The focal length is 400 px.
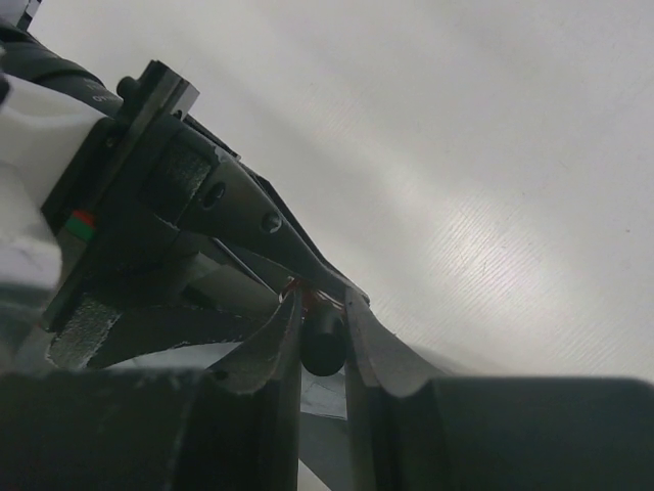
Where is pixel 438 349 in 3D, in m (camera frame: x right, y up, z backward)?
(0.120, -0.106, -0.431)

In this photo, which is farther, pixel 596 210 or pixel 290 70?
pixel 290 70

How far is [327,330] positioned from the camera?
0.117 m

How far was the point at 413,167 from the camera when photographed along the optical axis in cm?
41.1

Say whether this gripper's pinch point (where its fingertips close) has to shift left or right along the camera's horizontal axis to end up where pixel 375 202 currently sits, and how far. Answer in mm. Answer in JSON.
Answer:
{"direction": "right", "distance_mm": 52}

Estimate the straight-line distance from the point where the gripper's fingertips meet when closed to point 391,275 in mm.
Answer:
291

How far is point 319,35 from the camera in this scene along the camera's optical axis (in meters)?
0.415

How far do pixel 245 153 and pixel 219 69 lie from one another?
9.9cm

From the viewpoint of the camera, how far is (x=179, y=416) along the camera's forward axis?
0.105 ft

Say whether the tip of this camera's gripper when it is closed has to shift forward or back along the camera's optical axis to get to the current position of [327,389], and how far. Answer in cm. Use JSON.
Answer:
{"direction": "forward", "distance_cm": 26.3}

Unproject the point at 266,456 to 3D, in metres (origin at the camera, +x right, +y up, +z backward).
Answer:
(-0.010, -0.032, -0.061)

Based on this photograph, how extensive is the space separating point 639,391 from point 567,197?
40.7 cm

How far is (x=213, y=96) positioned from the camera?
0.453 meters

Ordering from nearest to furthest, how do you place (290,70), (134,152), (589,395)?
(589,395), (134,152), (290,70)

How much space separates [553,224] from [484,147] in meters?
0.100

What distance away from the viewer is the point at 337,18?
40.8 cm

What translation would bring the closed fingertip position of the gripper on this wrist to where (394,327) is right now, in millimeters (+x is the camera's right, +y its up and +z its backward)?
(75, -67, -290)

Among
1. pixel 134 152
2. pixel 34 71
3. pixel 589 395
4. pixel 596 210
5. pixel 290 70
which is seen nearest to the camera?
pixel 589 395

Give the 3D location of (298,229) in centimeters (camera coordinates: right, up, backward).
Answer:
(-1.1, 0.8, -15.3)

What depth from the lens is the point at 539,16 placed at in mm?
367

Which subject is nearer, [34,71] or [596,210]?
[34,71]

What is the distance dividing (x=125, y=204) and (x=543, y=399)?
0.310ft

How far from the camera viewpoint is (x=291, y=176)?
1.455 ft

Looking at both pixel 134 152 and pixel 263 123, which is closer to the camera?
pixel 134 152

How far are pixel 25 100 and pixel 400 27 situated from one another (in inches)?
15.62

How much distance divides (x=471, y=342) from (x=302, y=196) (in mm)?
240

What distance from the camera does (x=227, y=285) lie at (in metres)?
0.157
